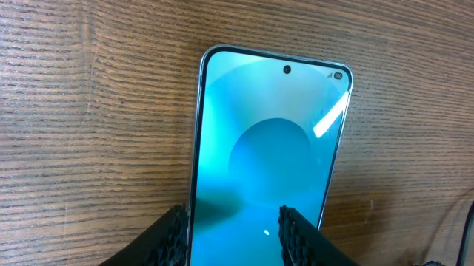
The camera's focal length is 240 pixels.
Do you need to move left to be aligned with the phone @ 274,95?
No
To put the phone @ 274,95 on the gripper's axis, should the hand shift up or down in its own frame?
Up
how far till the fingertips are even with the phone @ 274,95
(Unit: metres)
0.025 metres
